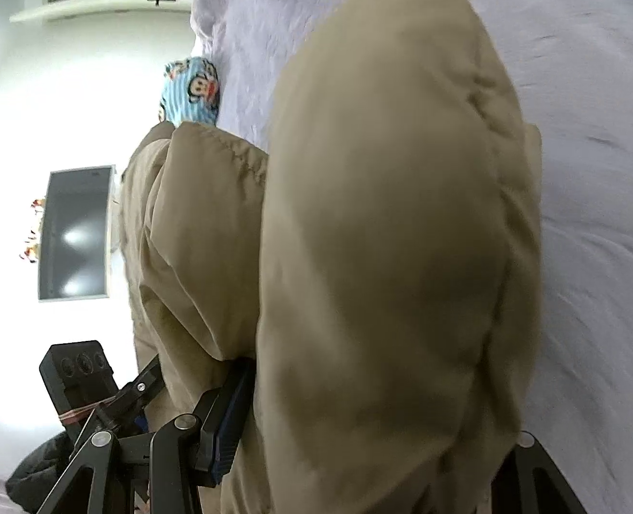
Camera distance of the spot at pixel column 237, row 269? 0.095 meters
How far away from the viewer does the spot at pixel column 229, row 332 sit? 0.096 meters
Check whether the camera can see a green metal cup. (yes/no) no
